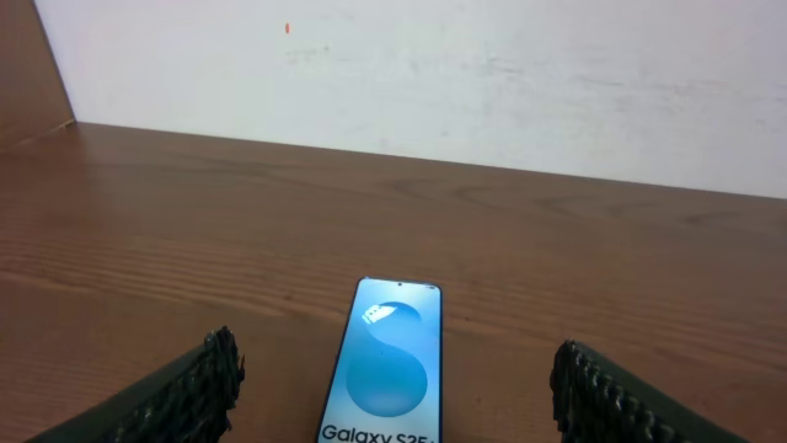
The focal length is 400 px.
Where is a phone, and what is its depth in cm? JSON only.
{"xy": [384, 400], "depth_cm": 25.7}
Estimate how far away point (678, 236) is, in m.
0.481
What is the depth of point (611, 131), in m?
0.571
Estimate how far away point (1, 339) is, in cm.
28.1
